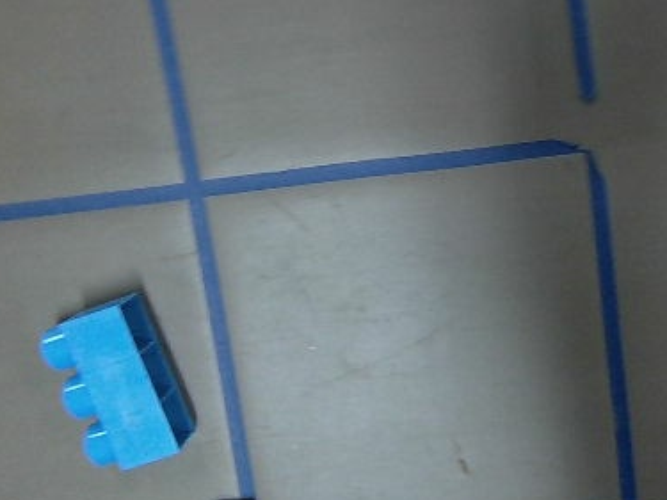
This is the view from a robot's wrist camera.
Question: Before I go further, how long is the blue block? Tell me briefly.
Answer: Around 0.096 m long.

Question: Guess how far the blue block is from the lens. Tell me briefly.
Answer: Somewhere near 0.480 m.

